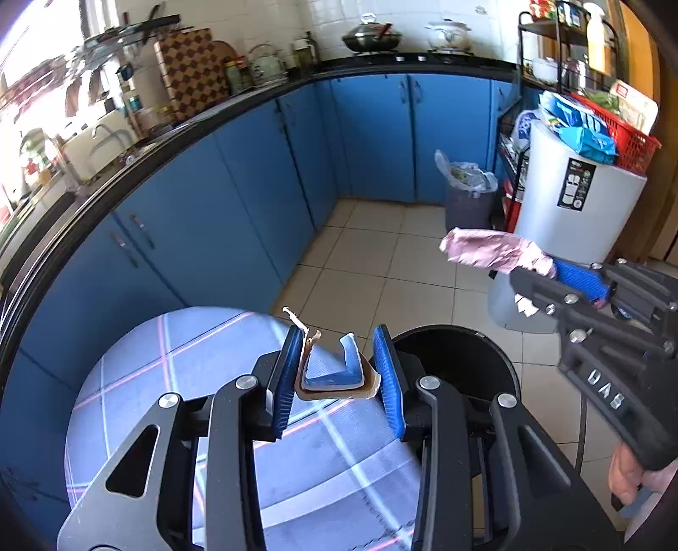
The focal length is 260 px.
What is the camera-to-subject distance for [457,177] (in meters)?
1.000

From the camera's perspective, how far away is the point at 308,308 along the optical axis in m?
1.064

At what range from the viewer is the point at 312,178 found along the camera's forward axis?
1.199 m

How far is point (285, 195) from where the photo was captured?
1026 millimetres

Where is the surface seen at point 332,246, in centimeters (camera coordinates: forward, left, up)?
(129.3, 2.5, 13.0)

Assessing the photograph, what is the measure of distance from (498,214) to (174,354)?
1289 millimetres

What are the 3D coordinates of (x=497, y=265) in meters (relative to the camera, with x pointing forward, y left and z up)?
(0.144, -0.101, 0.004)

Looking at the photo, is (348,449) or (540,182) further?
(540,182)

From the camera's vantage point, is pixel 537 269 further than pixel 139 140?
No

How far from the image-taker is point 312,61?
1.221 meters

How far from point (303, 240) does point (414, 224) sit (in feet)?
1.895

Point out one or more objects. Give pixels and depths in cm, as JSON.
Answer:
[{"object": "wrapper", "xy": [491, 251], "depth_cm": 13.8}, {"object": "black trash bin", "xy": [462, 355], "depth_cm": 35.8}, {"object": "round table", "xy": [148, 382], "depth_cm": 26.8}]

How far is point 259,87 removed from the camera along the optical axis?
1099mm

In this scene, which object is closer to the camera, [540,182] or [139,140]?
[540,182]

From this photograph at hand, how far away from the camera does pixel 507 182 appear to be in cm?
76.2

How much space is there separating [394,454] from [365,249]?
1.091 meters

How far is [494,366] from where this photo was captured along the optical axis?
0.304 metres

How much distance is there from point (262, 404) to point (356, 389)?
4.4 centimetres
